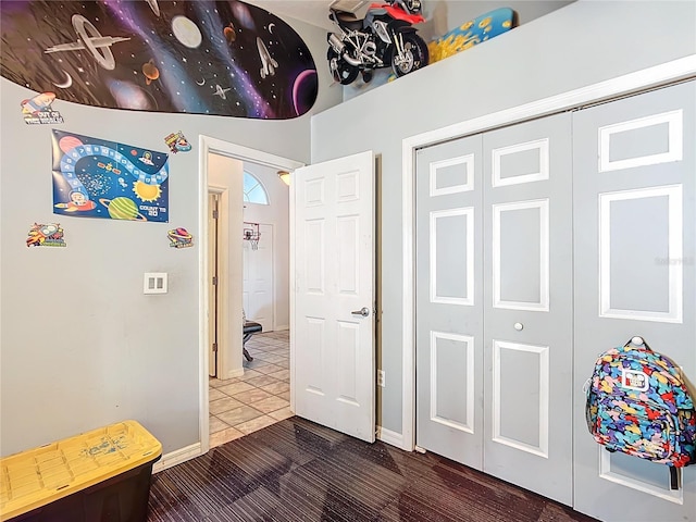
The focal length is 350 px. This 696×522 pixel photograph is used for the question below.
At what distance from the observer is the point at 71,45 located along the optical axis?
1.88 metres

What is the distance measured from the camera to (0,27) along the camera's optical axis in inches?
66.6

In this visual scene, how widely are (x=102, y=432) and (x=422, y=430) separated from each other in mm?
1854

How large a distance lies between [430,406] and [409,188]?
4.66 feet

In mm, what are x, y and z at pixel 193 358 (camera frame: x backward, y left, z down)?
(-2324, 1015, 638)

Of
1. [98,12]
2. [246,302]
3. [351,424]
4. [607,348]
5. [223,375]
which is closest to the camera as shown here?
[607,348]

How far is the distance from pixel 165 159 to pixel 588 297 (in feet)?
8.07

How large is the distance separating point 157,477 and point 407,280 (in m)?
1.92

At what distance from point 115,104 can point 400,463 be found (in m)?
2.71

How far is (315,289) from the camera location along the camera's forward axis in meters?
2.76

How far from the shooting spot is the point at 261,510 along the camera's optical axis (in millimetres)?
1803

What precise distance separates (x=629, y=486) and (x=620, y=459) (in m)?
0.12

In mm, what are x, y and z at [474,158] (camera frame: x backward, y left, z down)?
(-2080, -743, -603)

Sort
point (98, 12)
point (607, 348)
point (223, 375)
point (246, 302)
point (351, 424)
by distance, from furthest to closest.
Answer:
point (246, 302) > point (223, 375) > point (351, 424) > point (98, 12) > point (607, 348)

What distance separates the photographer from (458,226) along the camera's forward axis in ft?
7.06

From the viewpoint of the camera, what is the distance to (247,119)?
259cm

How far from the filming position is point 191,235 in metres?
2.30

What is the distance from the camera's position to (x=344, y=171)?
2.58 m

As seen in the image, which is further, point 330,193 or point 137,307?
point 330,193

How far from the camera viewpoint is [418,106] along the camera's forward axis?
231cm

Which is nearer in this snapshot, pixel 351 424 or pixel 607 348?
pixel 607 348

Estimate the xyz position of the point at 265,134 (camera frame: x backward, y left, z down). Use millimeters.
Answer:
(-2709, 627, -967)

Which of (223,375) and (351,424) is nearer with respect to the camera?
(351,424)
